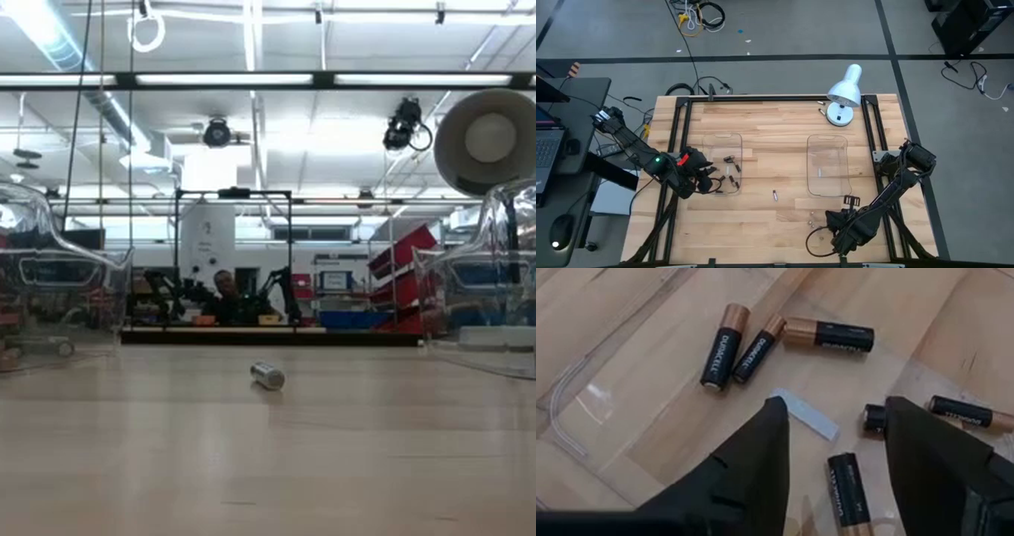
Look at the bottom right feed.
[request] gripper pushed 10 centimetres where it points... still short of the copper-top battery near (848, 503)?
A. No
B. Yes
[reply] A
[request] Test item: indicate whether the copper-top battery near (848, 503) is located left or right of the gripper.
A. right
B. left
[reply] A
